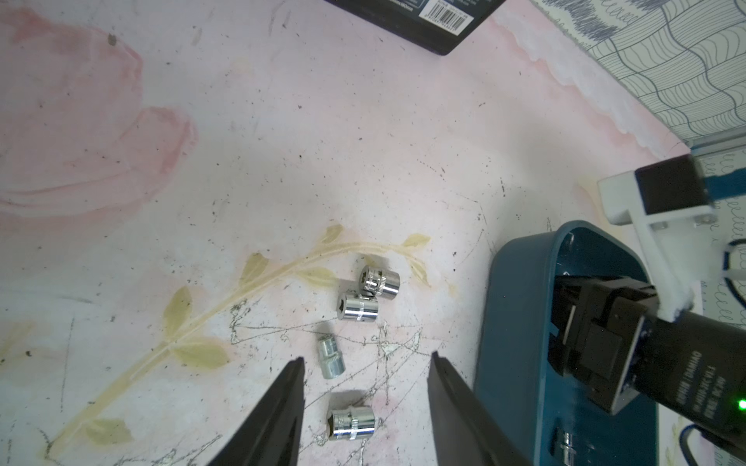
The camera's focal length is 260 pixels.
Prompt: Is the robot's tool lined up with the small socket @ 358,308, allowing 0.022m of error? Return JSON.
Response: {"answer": false}

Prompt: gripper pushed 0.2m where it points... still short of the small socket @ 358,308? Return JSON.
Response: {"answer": false}

